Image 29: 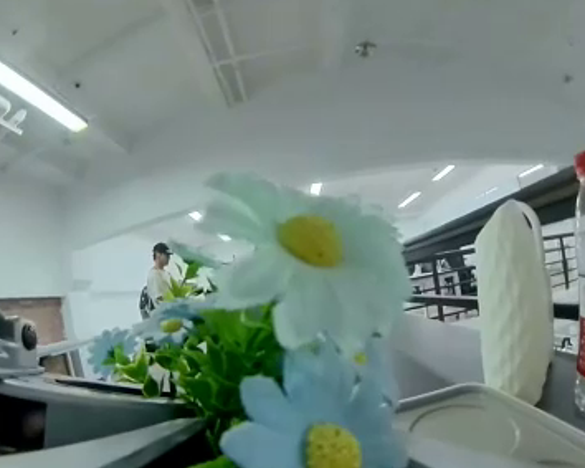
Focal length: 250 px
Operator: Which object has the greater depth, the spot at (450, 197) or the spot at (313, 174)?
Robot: The spot at (450, 197).
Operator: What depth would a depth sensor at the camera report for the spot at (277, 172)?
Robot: 3.22m.
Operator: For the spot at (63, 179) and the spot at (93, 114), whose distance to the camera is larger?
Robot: The spot at (63, 179).
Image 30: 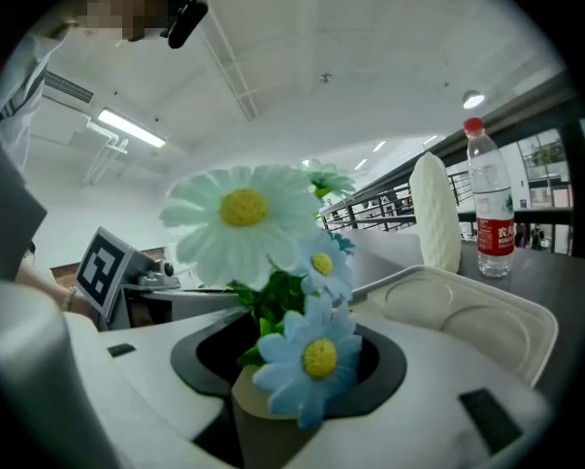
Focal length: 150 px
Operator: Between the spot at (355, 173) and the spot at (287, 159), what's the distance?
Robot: 5.71m.
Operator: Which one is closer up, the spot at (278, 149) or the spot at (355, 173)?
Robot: The spot at (278, 149).
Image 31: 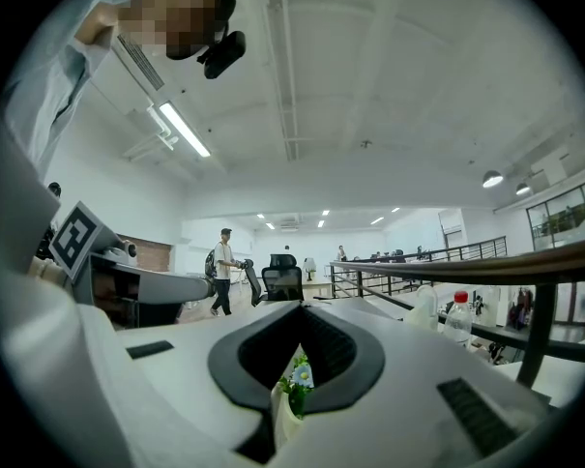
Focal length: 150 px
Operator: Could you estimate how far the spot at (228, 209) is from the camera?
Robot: 3.41m.
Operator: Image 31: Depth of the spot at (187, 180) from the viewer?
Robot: 3.47m.
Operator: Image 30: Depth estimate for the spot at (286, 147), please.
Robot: 2.82m.
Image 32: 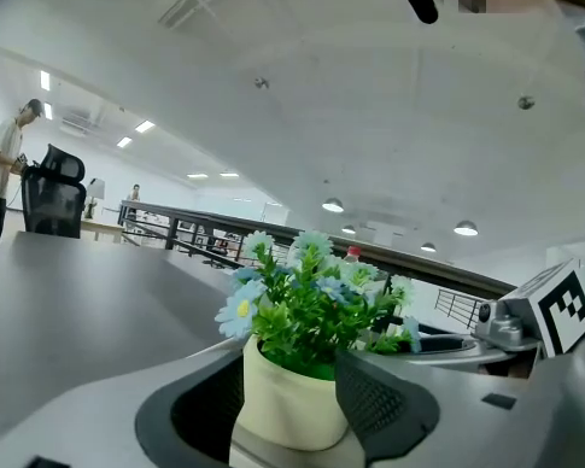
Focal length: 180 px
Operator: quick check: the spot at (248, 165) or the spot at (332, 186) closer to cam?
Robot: The spot at (248, 165).
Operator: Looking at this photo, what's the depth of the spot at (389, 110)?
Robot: 2.70m.
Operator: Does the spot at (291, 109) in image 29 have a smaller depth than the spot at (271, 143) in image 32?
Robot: Yes.
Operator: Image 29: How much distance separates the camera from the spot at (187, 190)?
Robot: 3.19m.
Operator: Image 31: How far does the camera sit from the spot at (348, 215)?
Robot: 4.78m.
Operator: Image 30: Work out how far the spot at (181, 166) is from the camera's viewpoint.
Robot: 2.92m.
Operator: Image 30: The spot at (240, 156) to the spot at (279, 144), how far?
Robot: 0.90m.
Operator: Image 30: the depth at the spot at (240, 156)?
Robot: 2.87m.
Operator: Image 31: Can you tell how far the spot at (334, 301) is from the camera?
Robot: 1.07m.
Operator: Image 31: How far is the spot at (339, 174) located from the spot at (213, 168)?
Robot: 3.23m.
